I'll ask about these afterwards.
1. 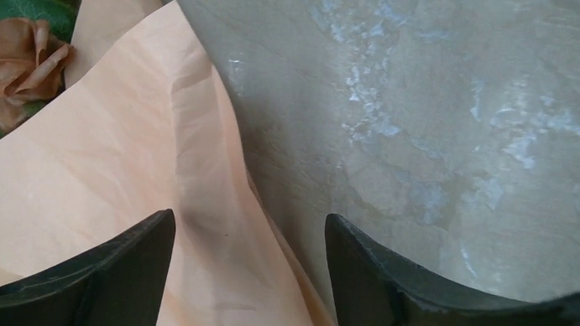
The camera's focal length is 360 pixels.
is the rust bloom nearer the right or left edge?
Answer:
Left
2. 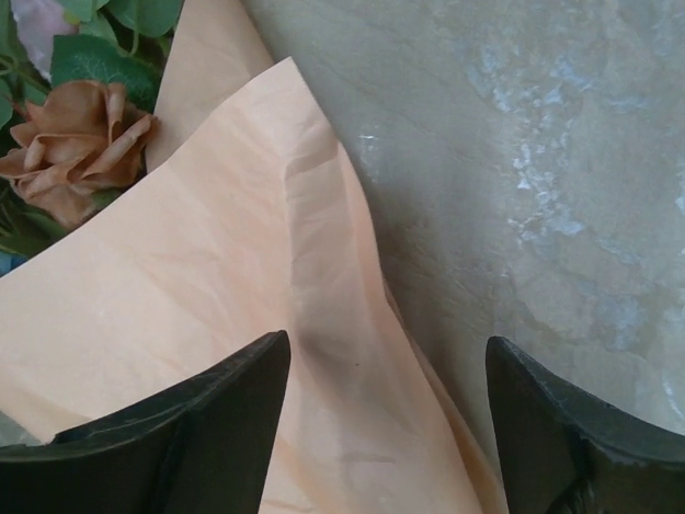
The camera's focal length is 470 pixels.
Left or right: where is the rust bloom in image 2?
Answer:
Left
